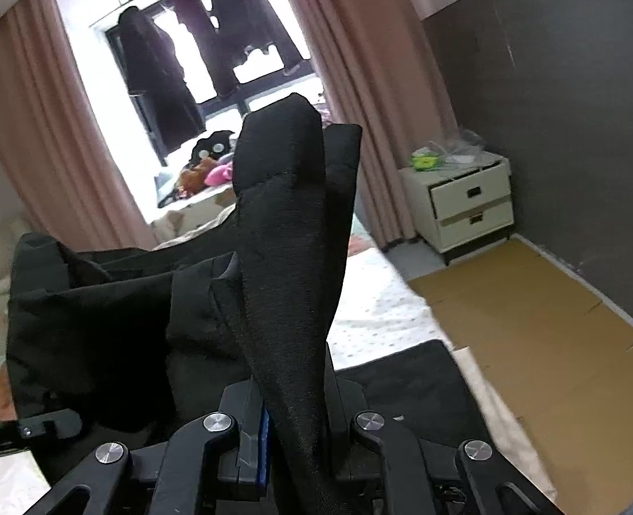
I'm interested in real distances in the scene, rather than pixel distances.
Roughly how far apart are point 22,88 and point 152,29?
3.105ft

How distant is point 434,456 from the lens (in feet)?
0.233

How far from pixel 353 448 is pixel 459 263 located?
1.637m

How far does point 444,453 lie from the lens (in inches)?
2.85

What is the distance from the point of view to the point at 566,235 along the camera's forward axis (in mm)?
1175

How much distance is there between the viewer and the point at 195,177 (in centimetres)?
212.9

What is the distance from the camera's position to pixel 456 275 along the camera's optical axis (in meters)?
1.498

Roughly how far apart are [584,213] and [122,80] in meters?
3.123

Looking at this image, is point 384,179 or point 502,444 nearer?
point 502,444

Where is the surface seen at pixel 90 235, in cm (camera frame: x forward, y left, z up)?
(173.9, 129.7, 13.3)

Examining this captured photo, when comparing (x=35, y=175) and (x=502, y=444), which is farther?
(x=35, y=175)

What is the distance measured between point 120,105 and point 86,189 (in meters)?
1.037

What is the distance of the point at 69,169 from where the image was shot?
155.8 cm

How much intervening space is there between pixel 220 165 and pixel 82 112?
3.051 ft

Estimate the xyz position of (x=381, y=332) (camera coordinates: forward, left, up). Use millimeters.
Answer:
(689, -131, -148)

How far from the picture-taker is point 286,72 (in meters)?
1.918

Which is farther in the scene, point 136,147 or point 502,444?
point 136,147

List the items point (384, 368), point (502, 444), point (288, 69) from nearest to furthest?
point (502, 444)
point (384, 368)
point (288, 69)

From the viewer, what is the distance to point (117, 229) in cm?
174.4

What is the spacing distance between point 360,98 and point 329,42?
0.321 metres

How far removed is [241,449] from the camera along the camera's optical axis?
74mm

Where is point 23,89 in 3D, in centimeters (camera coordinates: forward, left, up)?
(133.3, 166.6, 100.1)

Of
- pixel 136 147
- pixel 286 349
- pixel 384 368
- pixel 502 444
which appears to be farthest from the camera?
pixel 136 147
